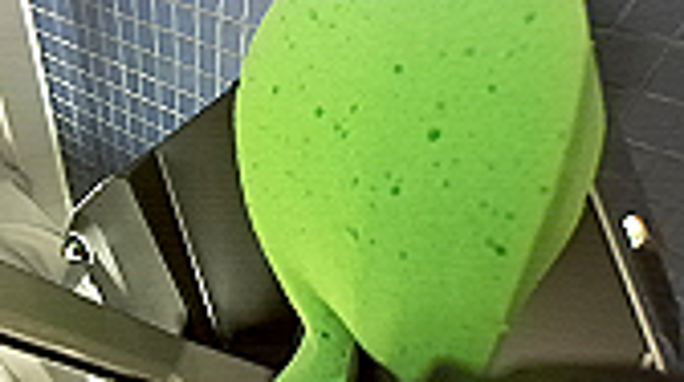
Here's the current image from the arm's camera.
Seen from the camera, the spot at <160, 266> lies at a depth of 0.427 metres.
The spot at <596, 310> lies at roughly 0.200 metres from the camera.
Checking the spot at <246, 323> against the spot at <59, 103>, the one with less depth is the spot at <246, 323>.
